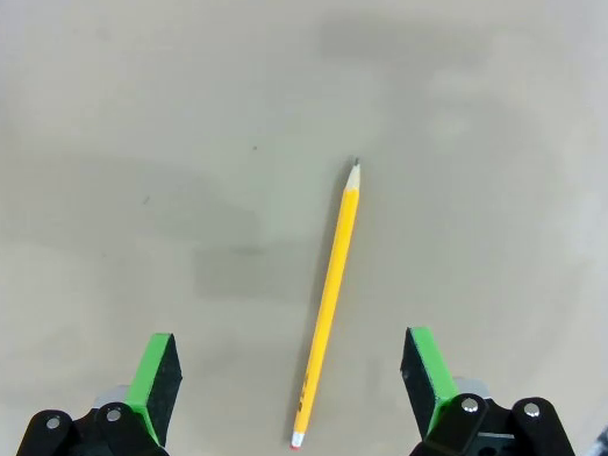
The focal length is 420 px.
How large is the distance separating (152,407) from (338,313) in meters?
0.124

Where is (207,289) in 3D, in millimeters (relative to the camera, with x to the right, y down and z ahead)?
(-50, 32, 215)

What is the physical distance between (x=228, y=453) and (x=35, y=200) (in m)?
0.202

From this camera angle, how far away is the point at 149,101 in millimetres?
184

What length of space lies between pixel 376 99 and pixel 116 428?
0.167 meters

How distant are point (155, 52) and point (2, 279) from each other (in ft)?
0.548

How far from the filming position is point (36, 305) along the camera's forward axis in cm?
21.8

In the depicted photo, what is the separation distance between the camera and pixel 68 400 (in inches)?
9.54

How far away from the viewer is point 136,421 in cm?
10.2

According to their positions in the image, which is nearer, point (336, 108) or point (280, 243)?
point (336, 108)

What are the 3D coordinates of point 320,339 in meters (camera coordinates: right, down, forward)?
(0.009, 0.059, 0.219)

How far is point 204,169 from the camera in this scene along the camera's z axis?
19.5 cm

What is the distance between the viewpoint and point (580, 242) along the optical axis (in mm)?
212

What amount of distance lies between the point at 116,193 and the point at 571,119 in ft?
0.790

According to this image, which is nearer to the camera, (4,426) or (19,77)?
(19,77)

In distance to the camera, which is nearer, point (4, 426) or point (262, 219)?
point (262, 219)

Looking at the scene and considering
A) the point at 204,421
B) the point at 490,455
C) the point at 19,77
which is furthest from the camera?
the point at 204,421

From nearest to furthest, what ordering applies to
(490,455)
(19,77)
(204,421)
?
(490,455) → (19,77) → (204,421)

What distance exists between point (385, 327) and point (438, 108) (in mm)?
118

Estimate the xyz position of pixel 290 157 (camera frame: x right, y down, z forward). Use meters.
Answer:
(-0.006, -0.033, 0.195)

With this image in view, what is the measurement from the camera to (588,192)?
0.202 meters

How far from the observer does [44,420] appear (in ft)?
0.311

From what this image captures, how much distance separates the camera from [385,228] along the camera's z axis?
0.207 meters
